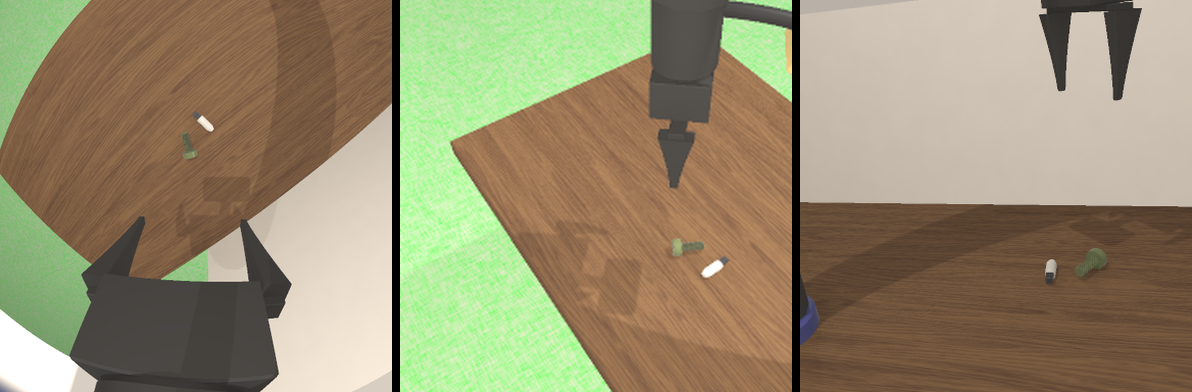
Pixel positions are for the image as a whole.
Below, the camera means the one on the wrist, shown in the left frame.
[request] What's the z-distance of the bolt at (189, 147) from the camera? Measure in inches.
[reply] 12.9 inches.
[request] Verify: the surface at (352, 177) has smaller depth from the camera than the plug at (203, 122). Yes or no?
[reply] No.
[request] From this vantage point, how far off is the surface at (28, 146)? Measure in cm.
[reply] 34.8 centimetres.
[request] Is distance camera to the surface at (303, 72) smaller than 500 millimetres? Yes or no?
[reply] Yes.
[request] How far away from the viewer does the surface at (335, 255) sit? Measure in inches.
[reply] 20.0 inches.
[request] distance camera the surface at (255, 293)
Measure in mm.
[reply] 78 millimetres.
